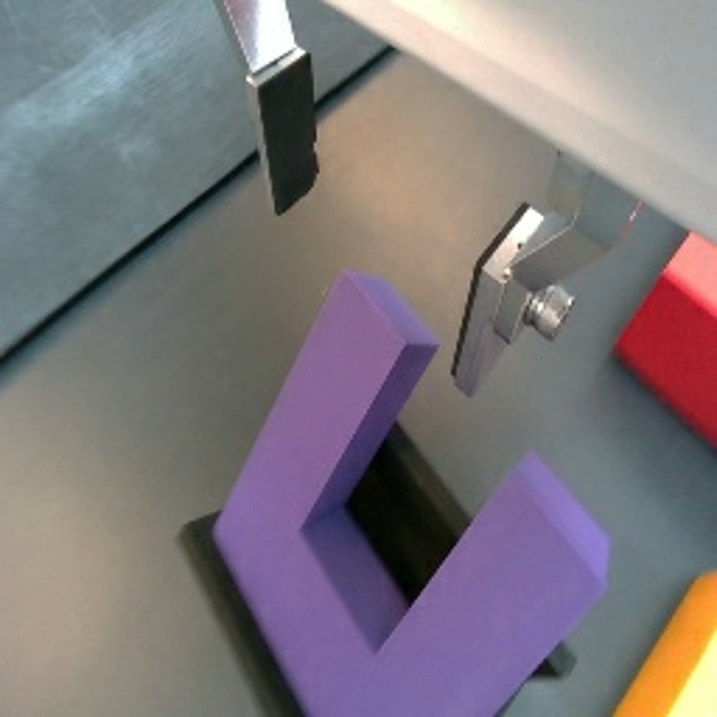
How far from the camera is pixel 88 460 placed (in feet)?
0.744

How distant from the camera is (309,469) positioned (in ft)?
0.497

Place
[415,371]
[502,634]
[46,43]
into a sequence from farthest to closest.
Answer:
1. [46,43]
2. [415,371]
3. [502,634]

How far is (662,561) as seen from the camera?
0.631 feet

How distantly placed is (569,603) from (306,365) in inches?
3.68

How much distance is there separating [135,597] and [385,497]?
0.121 metres

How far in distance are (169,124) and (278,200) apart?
5.90 inches

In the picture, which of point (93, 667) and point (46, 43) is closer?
point (93, 667)

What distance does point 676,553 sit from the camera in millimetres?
193

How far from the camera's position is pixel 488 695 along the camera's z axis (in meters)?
0.119

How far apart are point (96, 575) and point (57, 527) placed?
0.030 metres

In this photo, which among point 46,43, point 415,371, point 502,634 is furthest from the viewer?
point 46,43

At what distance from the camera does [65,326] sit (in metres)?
0.259

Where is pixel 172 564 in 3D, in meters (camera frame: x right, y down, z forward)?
(-0.084, 0.073, 0.205)

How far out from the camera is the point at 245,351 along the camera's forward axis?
24.5cm

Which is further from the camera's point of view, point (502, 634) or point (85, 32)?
point (85, 32)

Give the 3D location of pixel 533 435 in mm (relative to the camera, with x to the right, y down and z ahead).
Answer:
(91, 29, 217)

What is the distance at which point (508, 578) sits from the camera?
0.117 metres

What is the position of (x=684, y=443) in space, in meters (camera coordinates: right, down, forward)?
(0.163, 0.031, 0.211)

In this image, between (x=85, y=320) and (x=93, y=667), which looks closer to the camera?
(x=93, y=667)

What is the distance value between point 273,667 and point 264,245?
0.592 ft

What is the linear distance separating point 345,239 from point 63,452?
180 millimetres

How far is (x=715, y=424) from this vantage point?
0.659 ft
